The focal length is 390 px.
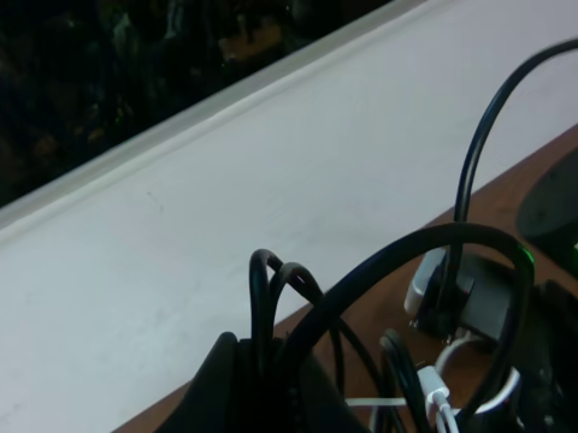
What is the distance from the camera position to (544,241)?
15.2cm

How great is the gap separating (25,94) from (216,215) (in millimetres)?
645

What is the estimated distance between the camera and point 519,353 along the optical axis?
0.213 m

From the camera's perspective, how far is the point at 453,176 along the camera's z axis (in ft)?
2.402

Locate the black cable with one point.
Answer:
(273, 289)

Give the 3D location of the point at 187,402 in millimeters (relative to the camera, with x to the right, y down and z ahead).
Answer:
(-16, 30, 61)

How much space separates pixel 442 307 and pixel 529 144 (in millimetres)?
729

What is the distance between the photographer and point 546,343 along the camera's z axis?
21.5 centimetres

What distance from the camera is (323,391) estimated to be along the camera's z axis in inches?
2.58

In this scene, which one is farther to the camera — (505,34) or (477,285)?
(505,34)

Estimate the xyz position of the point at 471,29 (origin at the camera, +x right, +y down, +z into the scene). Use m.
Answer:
(0.279, -0.288, 0.617)

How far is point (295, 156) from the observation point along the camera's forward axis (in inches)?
22.12

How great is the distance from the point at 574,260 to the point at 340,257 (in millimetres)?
547

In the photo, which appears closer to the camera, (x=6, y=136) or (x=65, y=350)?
(x=65, y=350)

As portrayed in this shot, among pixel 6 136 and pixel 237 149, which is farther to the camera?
pixel 6 136

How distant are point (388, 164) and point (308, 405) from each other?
24.31 inches

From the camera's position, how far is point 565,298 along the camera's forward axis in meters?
0.231

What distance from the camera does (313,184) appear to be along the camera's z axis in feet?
1.956
